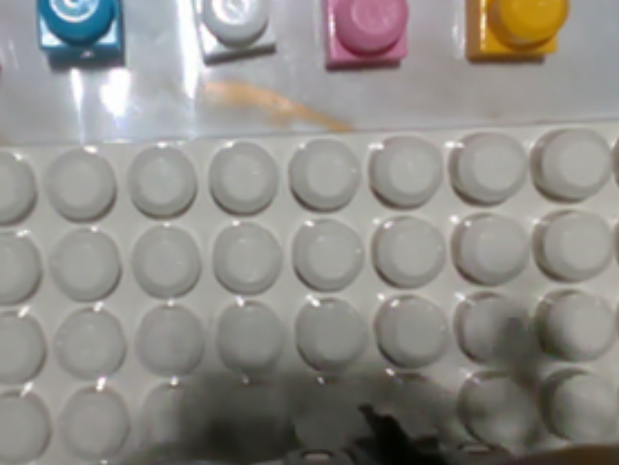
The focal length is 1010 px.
### Depth reading at pixel (562, 242)?
A. 0.405 m B. 0.746 m
A.

### What depth would a depth sensor at the camera report for pixel (235, 139)?
A. 0.197 m B. 0.405 m C. 0.096 m
B.

### Can you estimate how far pixel (170, 305) is from pixel (208, 240)?
A. 0.063 m B. 0.274 m C. 0.031 m D. 0.132 m
C.

### What's the distance to pixel (148, 249) from the camera position?
A. 0.654 m B. 0.390 m
B.

